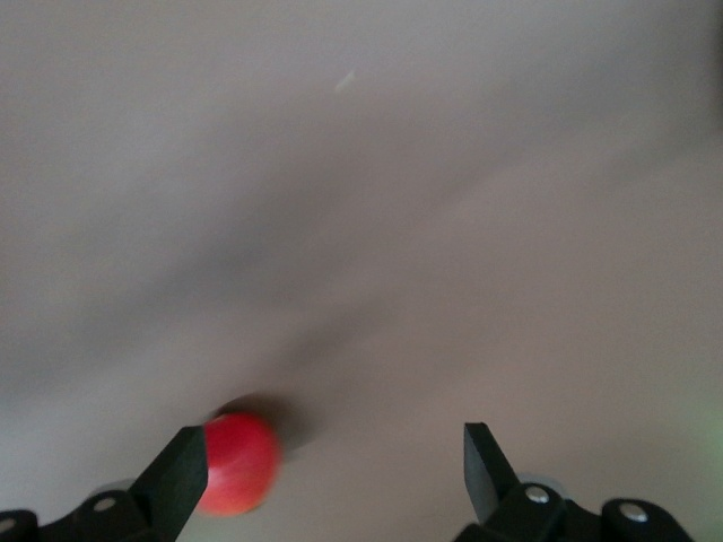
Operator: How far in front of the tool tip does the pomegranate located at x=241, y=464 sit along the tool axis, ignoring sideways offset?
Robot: 15.9 cm in the pointing direction.
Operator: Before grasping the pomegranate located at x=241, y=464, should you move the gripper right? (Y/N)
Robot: N
